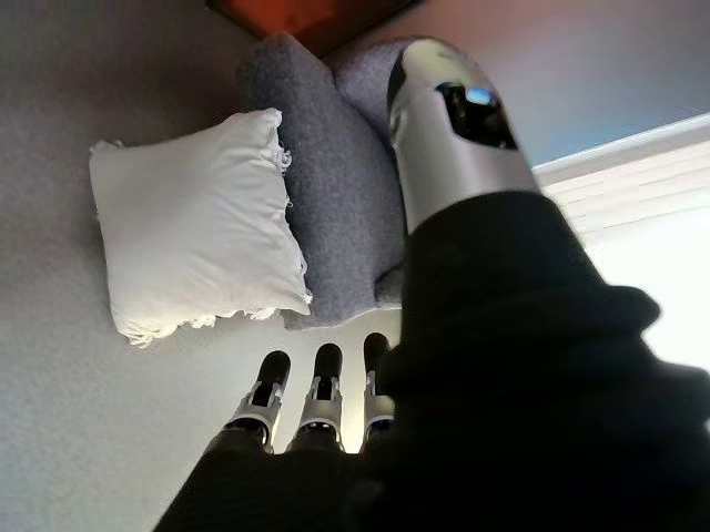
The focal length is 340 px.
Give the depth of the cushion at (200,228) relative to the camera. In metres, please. The depth is 0.557 m.
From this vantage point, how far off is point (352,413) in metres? Approximately 1.252 m.
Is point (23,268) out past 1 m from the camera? nope
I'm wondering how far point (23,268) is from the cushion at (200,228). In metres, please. That's roughly 0.268 m.
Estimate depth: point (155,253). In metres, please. Around 0.572 m.
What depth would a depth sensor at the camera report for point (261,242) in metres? Roughly 0.564 m.
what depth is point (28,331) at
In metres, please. 0.516 m from the camera.
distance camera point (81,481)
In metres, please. Its depth is about 0.547 m.
